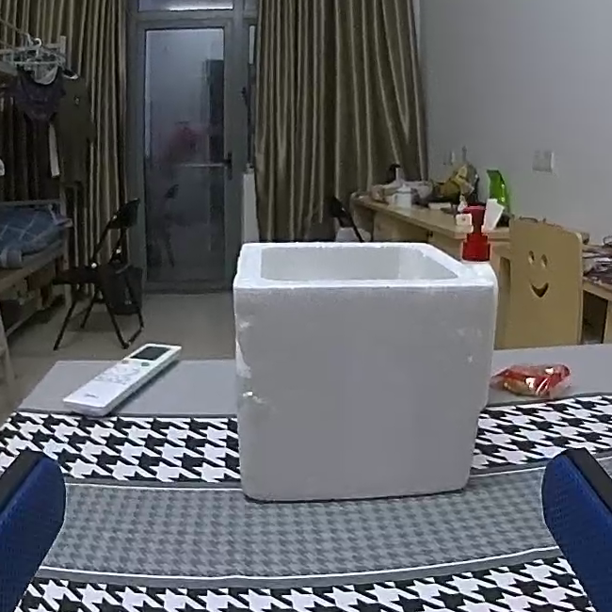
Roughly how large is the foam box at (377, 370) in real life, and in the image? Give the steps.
Physical size: about 17.5 cm
Opposite edges: (236, 373), (492, 368)
Size in the image = sqrt((492 - 236)^2 + (373 - 368)^2) = 256 px
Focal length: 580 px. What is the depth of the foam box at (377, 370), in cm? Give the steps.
Distance from the camera = focal length * physical size / size in the image = 580 * 17.5 / 256 = 39.6 cm
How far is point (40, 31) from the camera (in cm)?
351.7
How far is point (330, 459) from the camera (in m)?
0.392
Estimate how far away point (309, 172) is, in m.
3.950
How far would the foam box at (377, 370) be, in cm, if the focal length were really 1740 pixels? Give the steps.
Distance from the camera = focal length * physical size / size in the image = 1740 * 17.5 / 256 = 118.9 cm
